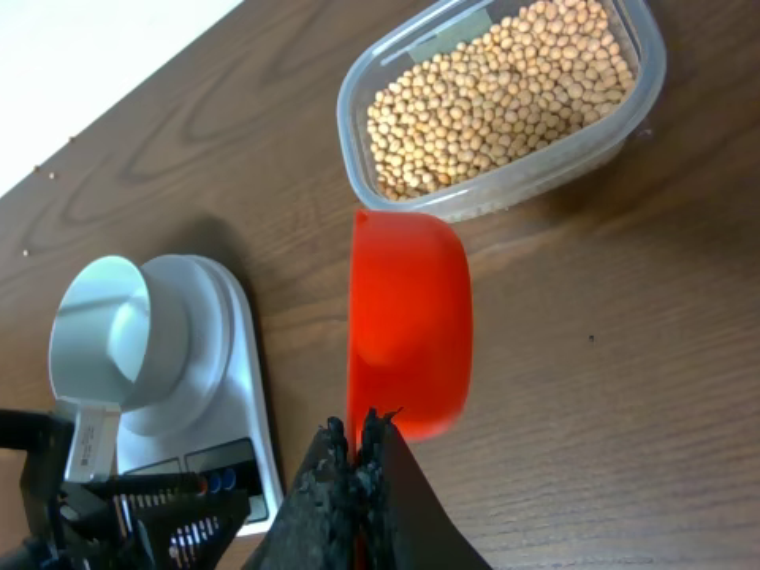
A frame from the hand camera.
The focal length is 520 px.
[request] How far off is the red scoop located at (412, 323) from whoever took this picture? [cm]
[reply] ~11 cm
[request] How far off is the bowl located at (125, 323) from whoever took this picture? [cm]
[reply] ~41 cm
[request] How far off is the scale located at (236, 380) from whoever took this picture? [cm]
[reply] ~37 cm
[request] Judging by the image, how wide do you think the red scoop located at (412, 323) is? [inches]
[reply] ~1 in
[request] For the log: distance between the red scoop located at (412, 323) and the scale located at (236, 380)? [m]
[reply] ~0.28 m
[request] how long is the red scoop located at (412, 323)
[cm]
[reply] ~5 cm
